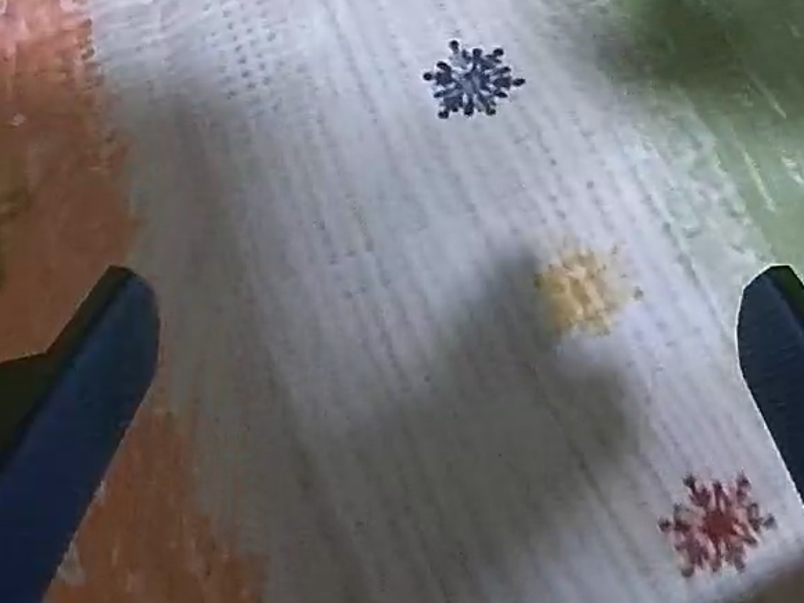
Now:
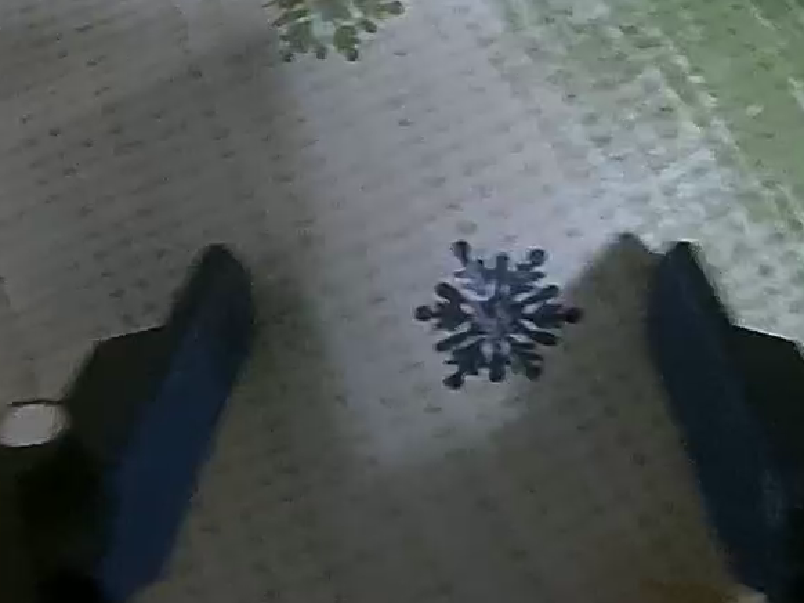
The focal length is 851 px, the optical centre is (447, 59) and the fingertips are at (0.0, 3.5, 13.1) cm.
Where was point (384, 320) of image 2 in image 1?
[407, 79]
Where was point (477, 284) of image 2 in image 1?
[461, 63]
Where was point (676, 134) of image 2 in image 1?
out of view
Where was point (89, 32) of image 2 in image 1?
out of view
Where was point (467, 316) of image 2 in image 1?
[455, 79]
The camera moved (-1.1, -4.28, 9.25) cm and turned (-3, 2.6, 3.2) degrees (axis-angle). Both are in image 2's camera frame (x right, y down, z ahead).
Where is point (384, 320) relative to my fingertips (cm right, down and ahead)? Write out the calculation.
Same point in image 1: (407, 79)
Lens distortion: small
Without the rotation = (407, 79) rotated by (3, -2.6, -3.2) degrees = (368, 38)
Disparity in y = 38 − 320 = -282 px
Pixels from centre = 38 − 59 = -21 px
Depth = (focal length × move down − pixels from centre × move ahead) / disparity = (851 × (-4.28) − (-21) × 9.25) / (-282) = (-3642.28 − (-194.25)) / (-282) = -3448.03 / (-282) = 12.2 cm
Right of the camera ≈ -0.9 cm
Down from the camera ≈ 3.9 cm
From the fingertips = (right, down, depth) − fingertips = (-0.9, 3.9, 12.2) − (0.0, 3.5, 13.1) = (-0.9, 0.4, -0.9) cm
Would the fingertips close on that exact spot? yes
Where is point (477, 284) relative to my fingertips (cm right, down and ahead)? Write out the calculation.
Same point in image 1: (461, 63)
Lens distortion: small
Without the rotation = (461, 63) rotated by (3, -2.6, -3.2) degrees = (421, 19)
Disparity in y = 19 − 284 = -265 px
Pixels from centre = 19 − 59 = -40 px
Depth = (focal length × move down − pixels from centre × move ahead) / disparity = (851 × (-4.28) − (-40) × 9.25) / (-265) = (-3642.28 − (-370)) / (-265) = -3272.28 / (-265) = 12.3 cm
Right of the camera = (x − centre x) × depth / focal length = (477 − 447) × 12.3 / 851 = 0.4 cm
Down from the camera = (y − centre y) × depth / focal length = (284 − 59) × 12.3 / 851 = 3.3 cm
From the fingertips = (right, down, depth) − fingertips = (0.4, 3.3, 12.3) − (0.0, 3.5, 13.1) = (0.4, -0.2, -0.8) cm
Would the fingertips close on that exact spot? yes
